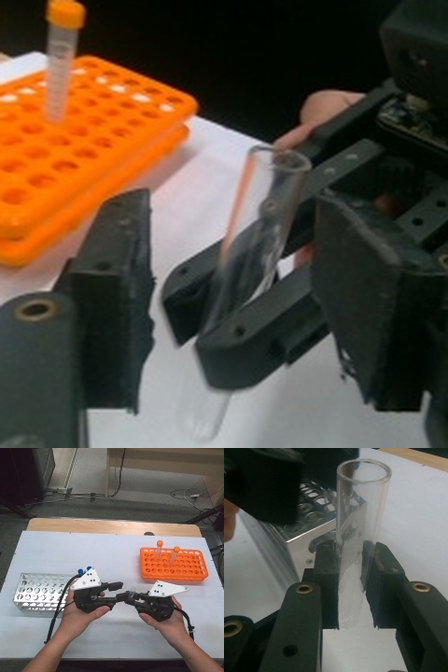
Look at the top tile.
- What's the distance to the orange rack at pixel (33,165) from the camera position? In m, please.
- Approximately 0.296 meters
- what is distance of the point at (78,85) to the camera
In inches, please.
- Approximately 16.0 inches
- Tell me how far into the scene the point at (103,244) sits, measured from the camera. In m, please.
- Approximately 0.083 meters
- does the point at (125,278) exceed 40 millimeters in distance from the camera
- Yes
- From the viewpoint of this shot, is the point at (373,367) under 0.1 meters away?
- Yes
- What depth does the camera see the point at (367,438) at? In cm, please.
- Approximately 26.2 centimeters
